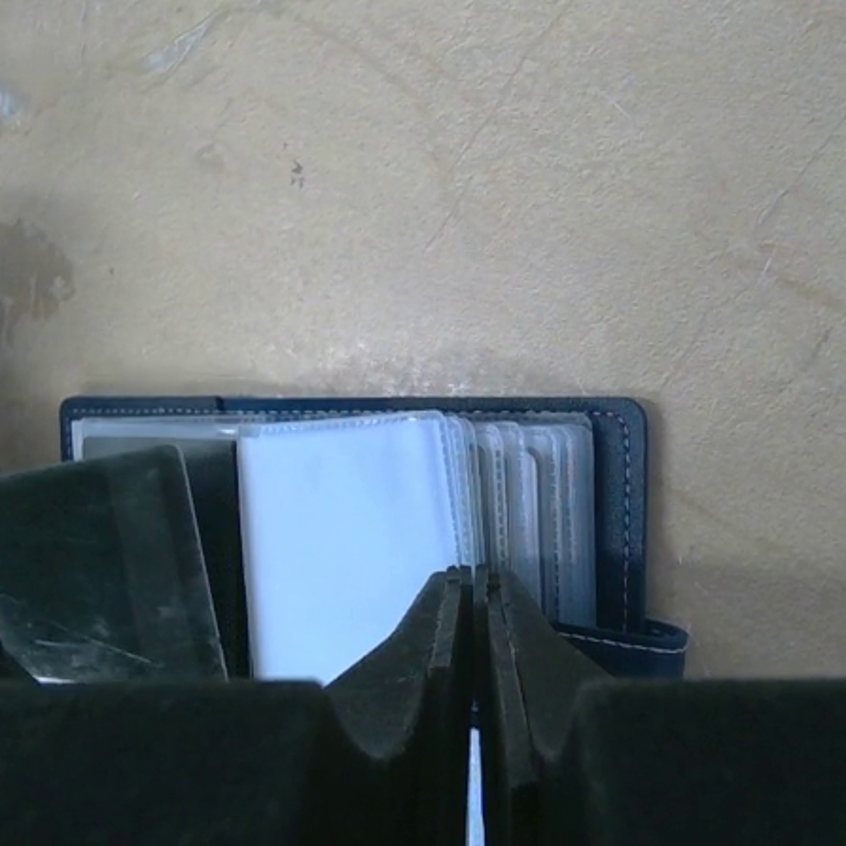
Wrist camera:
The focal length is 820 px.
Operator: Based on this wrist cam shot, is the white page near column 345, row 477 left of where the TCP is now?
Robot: yes
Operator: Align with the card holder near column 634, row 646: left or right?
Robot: right
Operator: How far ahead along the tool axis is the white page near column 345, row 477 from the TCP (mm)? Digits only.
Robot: 28
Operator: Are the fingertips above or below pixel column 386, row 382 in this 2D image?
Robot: below
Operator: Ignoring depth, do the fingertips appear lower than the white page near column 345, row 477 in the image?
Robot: yes
